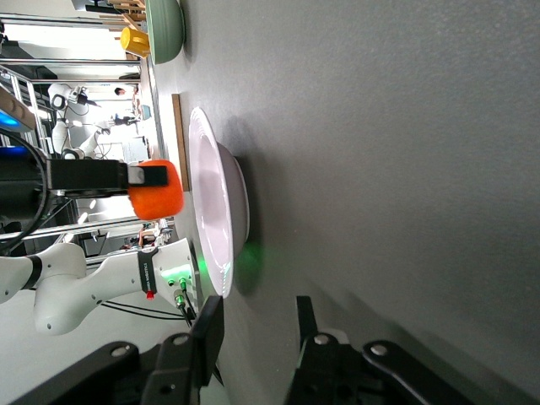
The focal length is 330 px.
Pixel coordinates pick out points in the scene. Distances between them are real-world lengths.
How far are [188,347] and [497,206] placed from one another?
112mm

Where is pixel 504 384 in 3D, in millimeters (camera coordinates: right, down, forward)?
(75, 59, 105)

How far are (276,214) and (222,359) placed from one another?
0.529 m

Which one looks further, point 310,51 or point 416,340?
point 310,51

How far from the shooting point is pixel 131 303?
99.5 cm

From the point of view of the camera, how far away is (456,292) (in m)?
0.118

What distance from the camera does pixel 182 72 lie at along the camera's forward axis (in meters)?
0.655

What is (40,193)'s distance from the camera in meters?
0.390

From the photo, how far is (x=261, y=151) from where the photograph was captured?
28.6 cm

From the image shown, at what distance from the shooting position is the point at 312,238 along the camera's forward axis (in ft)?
0.717

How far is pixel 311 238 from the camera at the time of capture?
0.722 feet

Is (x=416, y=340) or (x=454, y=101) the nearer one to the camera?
(x=454, y=101)

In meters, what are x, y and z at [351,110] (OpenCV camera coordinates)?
(0.039, -0.046, 0.161)

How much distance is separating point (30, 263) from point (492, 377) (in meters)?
0.943

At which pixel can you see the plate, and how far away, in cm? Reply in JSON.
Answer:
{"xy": [217, 211], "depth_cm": 43.9}

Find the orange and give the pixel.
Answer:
[159, 191]

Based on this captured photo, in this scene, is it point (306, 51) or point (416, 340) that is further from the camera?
point (306, 51)

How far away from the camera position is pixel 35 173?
15.34 inches

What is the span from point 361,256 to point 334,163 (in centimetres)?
5.3
